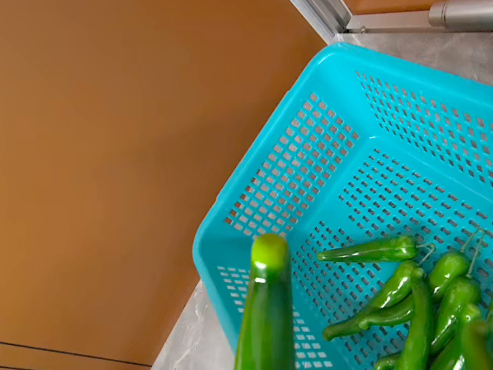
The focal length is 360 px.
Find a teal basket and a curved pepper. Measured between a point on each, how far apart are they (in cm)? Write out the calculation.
Teal basket: at (393, 148), depth ~ 39.6 cm
Curved pepper: at (390, 250), depth ~ 32.9 cm
Difference across the image ~ 10.2 cm
Depth difference = 39.6 - 32.9 = 6.7 cm
Straight-line distance = sqrt(difference across the image**2 + depth difference**2) = sqrt(10.2**2 + 6.7**2) = 12.2 cm
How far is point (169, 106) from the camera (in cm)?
50.3
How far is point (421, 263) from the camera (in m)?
0.327
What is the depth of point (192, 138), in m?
0.534
